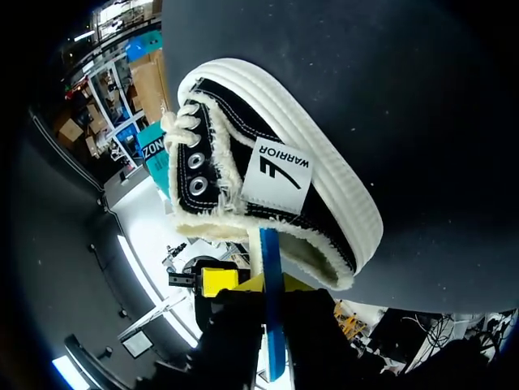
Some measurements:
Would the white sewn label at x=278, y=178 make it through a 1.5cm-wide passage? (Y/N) N
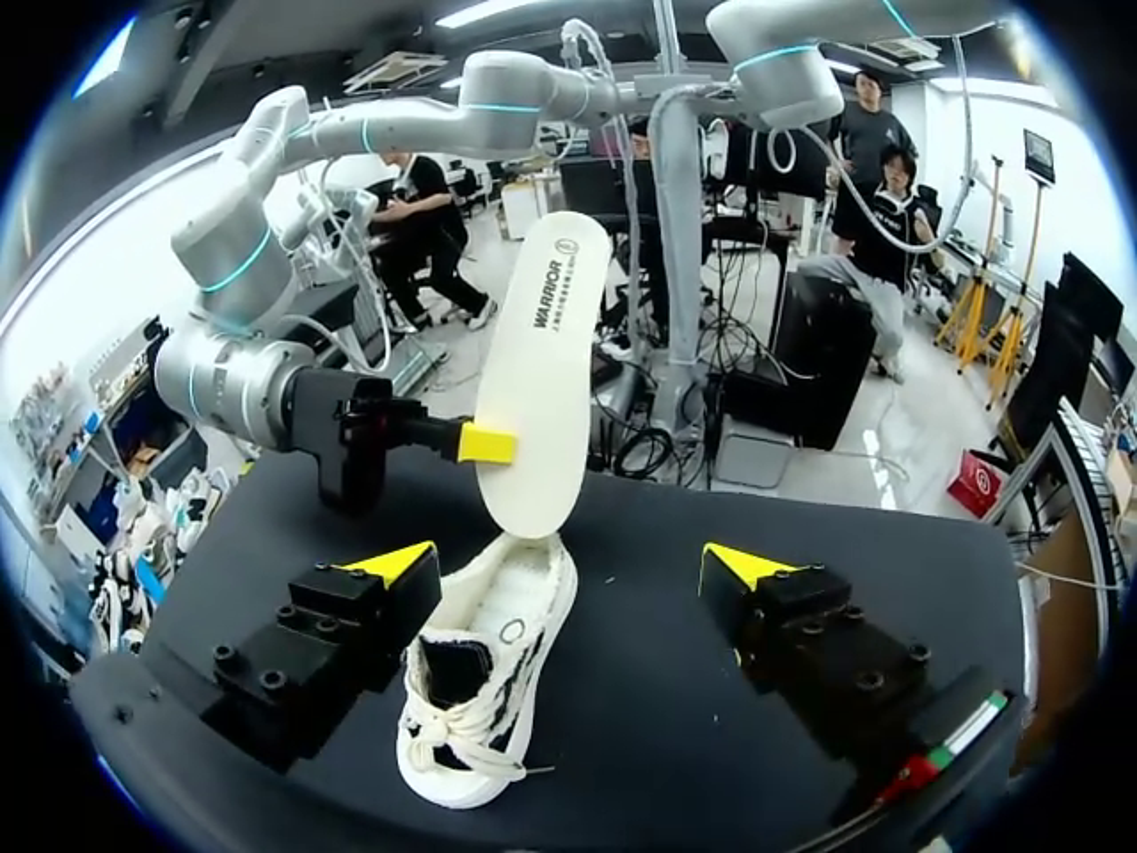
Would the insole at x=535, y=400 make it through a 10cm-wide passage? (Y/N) Y
